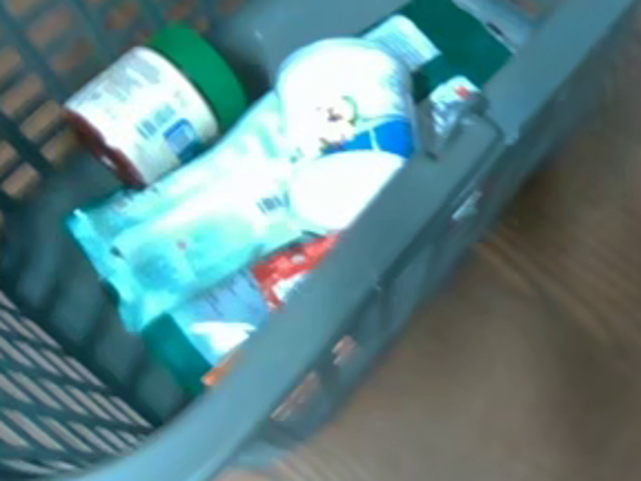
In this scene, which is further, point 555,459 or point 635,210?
point 635,210

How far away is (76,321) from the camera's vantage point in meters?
0.455

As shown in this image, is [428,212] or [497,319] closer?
[428,212]

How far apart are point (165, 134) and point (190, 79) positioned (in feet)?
0.117

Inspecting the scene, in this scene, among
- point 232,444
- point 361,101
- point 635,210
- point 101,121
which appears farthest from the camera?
point 635,210

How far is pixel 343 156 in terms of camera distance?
1.257 feet

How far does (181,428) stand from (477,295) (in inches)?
12.90

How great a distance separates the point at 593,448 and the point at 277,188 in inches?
9.80

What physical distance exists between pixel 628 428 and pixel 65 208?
375 millimetres

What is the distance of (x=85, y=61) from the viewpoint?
0.456m

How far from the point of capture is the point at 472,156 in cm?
19.1

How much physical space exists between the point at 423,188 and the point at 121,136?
0.280 metres

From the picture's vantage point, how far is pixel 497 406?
436 millimetres

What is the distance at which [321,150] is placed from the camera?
38.9 centimetres

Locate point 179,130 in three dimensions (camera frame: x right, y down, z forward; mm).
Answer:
(-78, -63, 444)

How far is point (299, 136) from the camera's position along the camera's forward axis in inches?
15.82

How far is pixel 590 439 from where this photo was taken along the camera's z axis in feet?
1.377

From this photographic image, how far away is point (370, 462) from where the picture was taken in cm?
43.3

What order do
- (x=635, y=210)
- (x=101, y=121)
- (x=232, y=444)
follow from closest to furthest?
(x=232, y=444) → (x=101, y=121) → (x=635, y=210)

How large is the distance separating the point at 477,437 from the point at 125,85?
0.949ft

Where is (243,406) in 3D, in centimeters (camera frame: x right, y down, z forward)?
(-1.7, 3.8, 17.0)

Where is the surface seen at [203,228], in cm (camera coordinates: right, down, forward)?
(-6.4, -0.6, 43.4)
